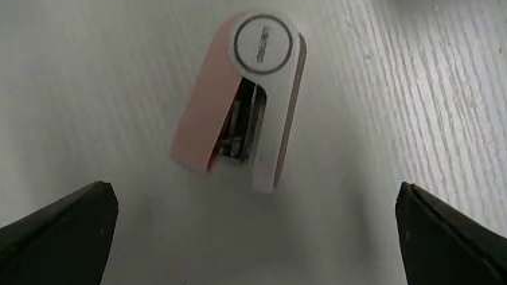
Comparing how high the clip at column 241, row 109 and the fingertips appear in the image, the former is higher.
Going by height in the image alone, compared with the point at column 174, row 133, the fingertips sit lower.
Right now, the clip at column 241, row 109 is 5.3cm from the gripper tips.
